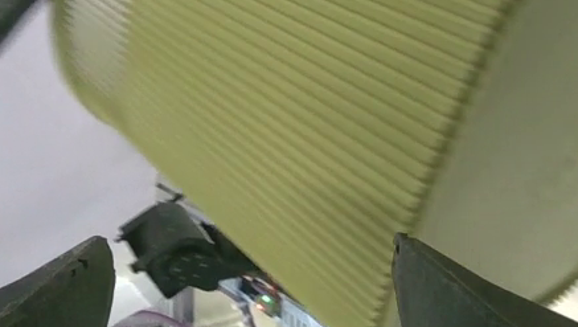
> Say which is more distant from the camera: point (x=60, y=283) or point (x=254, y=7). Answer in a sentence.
I think point (x=254, y=7).
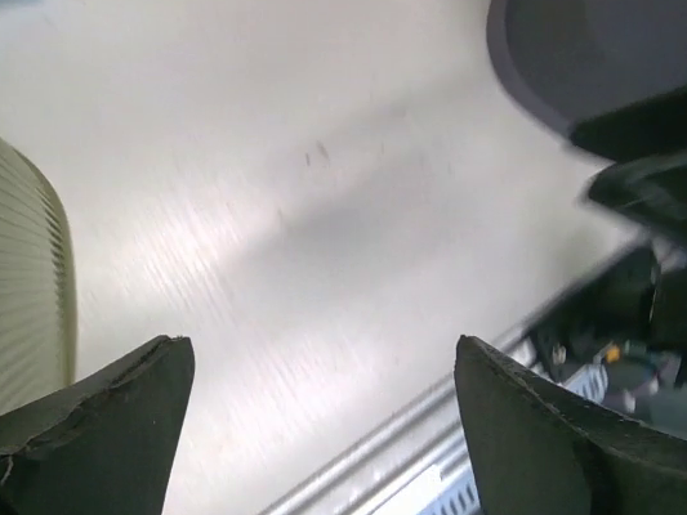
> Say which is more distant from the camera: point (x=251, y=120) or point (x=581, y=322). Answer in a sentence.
I think point (x=581, y=322).
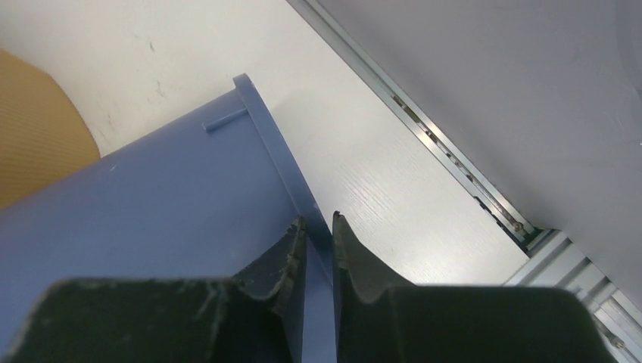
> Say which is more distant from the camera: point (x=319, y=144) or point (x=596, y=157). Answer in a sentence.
I think point (x=319, y=144).
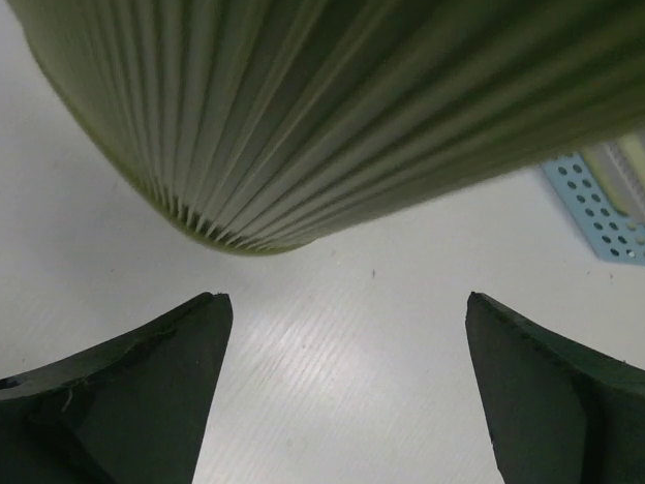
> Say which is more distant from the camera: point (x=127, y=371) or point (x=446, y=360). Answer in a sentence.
I think point (x=446, y=360).
